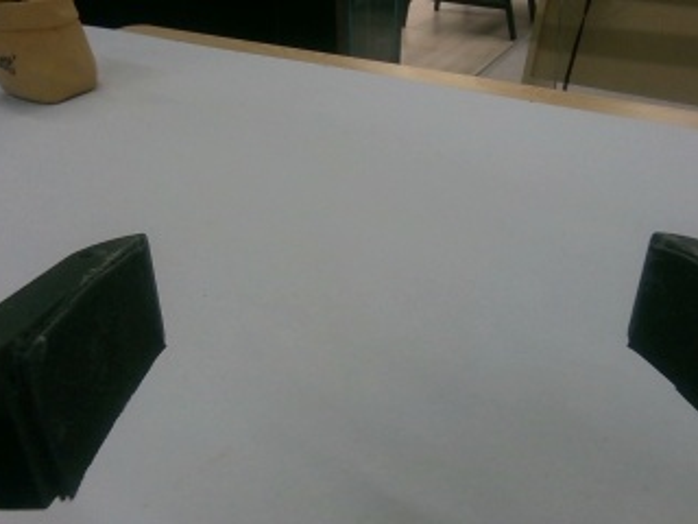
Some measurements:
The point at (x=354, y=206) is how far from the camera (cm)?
27.3 cm

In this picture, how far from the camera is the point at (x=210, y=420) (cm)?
16.9 cm

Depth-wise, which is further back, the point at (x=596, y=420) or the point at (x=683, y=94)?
The point at (x=683, y=94)

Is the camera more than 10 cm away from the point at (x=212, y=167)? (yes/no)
Yes

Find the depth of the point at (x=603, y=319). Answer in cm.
19.8 cm

